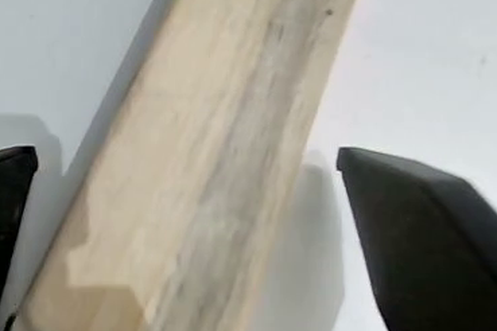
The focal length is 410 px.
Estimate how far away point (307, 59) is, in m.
0.100
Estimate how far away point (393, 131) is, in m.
0.119
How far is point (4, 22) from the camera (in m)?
0.122
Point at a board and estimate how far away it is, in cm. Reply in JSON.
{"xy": [139, 300], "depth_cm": 7.7}
